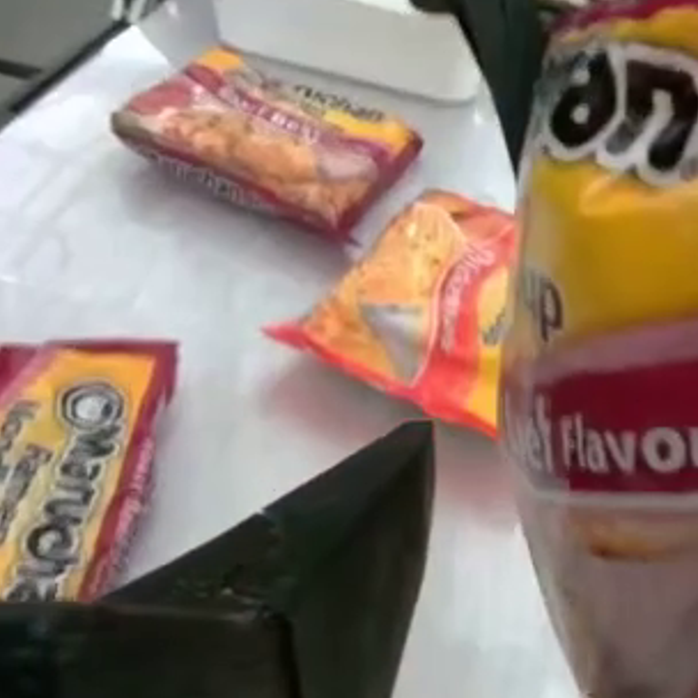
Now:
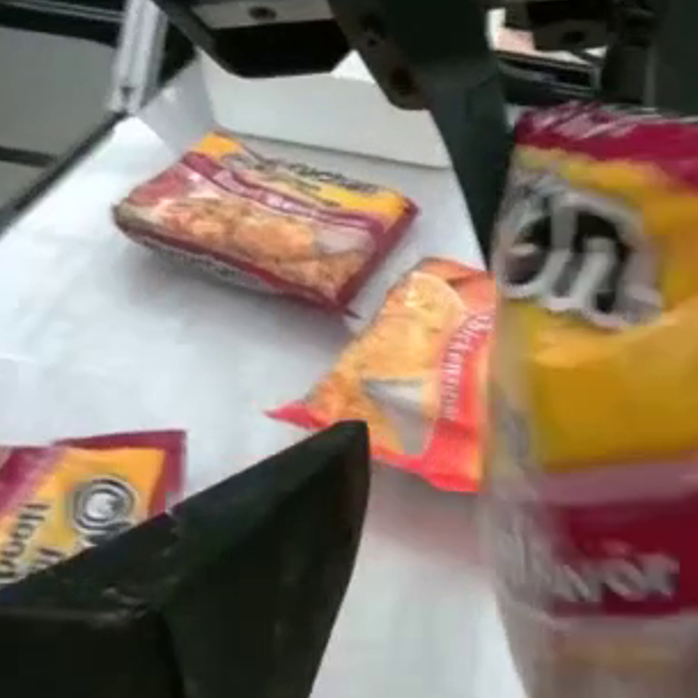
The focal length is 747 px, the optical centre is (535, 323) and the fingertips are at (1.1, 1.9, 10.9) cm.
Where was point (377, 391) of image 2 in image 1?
[376, 317]
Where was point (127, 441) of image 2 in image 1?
[120, 347]
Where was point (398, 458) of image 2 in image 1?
[390, 383]
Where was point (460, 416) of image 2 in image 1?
[456, 348]
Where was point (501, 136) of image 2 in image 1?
[534, 33]
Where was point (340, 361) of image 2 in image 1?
[339, 286]
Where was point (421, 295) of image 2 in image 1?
[423, 225]
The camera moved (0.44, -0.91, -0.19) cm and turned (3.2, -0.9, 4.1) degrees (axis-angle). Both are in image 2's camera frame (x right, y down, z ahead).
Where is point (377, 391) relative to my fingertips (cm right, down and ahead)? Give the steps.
Same point in image 1: (376, 317)
Lens distortion: small
With the camera's turn undone = (376, 317) rotated by (-3.2, 0.9, -4.1) degrees = (389, 370)
Disparity in y = 370 − 391 = -21 px
Pixels from centre = 370 − 323 = 47 px
Depth = (focal length × move down − pixels from centre × move ahead) ÷ disparity = (747 × (-0.91) − 47 × (-0.19)) ÷ (-21) = (-679.77 − (-8.93)) ÷ (-21) = -670.84 ÷ (-21) = 31.9 cm
Right of the camera = (x − centre x) × depth ÷ focal length = (377 − 535) × 31.9 ÷ 747 = -6.7 cm
Down from the camera = (y − centre y) × depth ÷ focal length = (391 − 323) × 31.9 ÷ 747 = 2.9 cm
From the fingertips = (right, down, depth) − fingertips = (-6.7, 2.9, 31.9) − (1.1, 1.9, 10.9) = (-7.8, 1.0, 21.0) cm
Between the fingers? no
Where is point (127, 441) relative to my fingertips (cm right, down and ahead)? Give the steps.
Same point in image 1: (120, 347)
Lens distortion: small, but the parallax is too slight for a reliable depth
Depth by eye ≈ 27.7 cm
Right of the camera ≈ -15.3 cm
Down from the camera ≈ 4.4 cm
From the fingertips = (right, down, depth) − fingertips = (-15.3, 4.4, 27.7) − (1.1, 1.9, 10.9) = (-16.4, 2.5, 16.8) cm
Between the fingers? no
